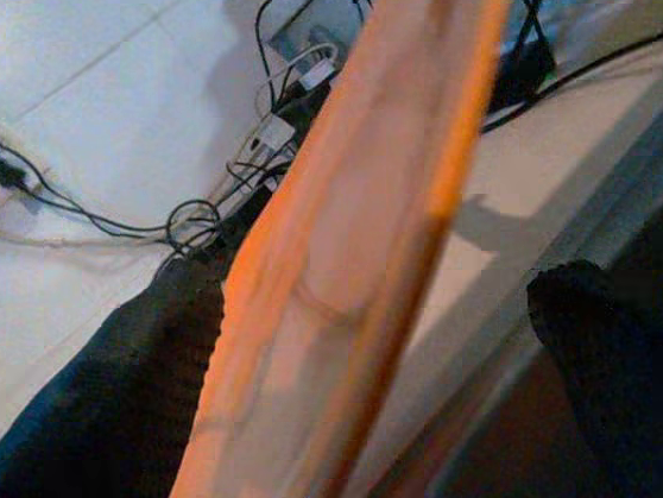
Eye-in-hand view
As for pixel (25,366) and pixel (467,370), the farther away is pixel (25,366).
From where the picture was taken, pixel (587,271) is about 4 inches away.
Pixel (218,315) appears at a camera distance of 4 inches.
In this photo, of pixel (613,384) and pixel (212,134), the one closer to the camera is pixel (613,384).
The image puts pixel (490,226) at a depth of 12 inches.
